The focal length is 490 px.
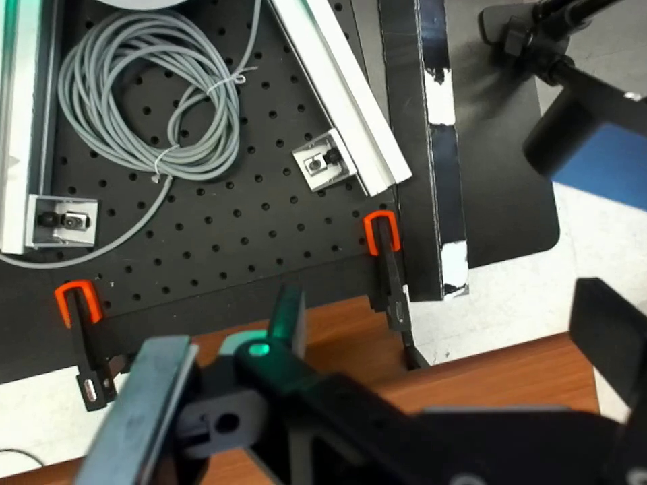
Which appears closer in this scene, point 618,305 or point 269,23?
point 618,305

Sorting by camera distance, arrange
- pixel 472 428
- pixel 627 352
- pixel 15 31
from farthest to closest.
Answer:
1. pixel 15 31
2. pixel 627 352
3. pixel 472 428

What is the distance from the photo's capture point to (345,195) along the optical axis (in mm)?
447

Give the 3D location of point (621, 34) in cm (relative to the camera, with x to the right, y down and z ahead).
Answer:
(74.7, -52.5, 119.7)

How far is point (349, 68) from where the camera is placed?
1.327 feet

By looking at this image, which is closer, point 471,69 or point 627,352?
point 627,352

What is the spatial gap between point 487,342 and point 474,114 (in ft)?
2.952

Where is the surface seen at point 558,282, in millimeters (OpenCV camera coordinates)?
(597, 102, 1220)

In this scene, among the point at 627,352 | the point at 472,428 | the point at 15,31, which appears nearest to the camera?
the point at 472,428

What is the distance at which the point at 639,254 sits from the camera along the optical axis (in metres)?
1.215

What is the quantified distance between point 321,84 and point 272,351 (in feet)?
1.104

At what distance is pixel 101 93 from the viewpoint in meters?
0.431

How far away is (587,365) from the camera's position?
45.6cm

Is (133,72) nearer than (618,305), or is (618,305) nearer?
(618,305)

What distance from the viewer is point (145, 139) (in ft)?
1.446

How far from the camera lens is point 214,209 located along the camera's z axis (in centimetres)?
44.5

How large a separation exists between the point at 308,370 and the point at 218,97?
0.371m

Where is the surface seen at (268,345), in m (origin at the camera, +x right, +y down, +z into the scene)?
(-0.013, 0.024, 0.115)

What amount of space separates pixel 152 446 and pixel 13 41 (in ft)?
1.433

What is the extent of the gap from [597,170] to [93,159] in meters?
0.395

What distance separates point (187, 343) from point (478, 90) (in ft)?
1.387

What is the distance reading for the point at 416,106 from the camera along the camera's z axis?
449mm

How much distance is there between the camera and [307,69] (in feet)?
1.348
